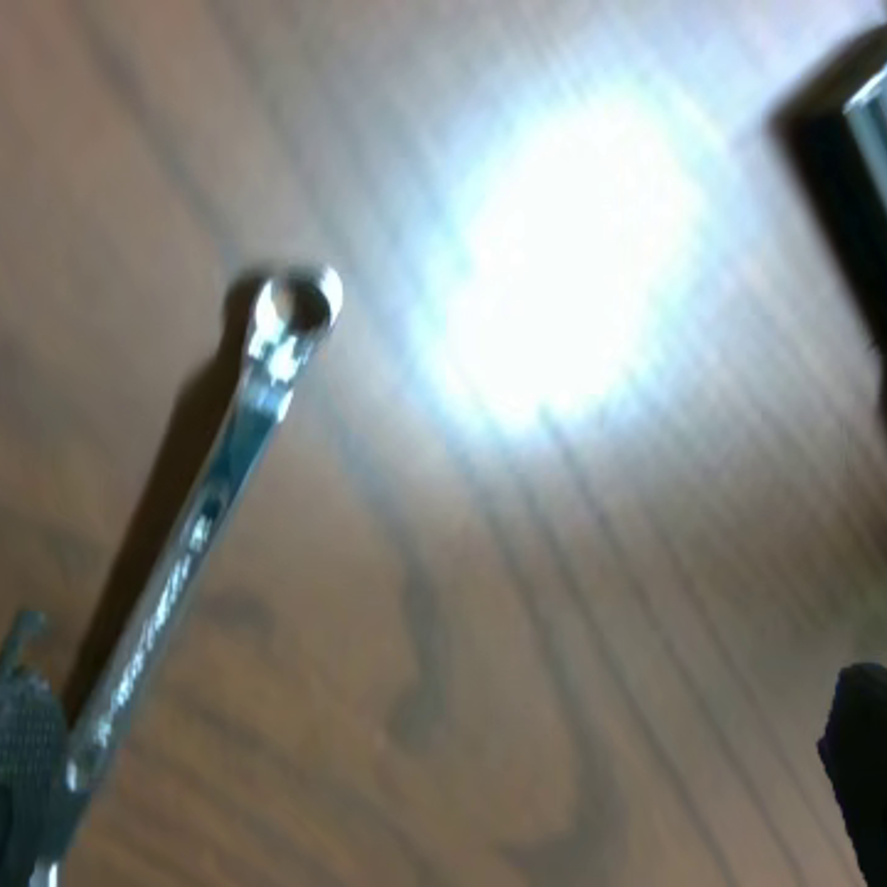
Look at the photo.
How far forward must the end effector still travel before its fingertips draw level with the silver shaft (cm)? 10.2 cm.
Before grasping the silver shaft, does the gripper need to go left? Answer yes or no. Yes.
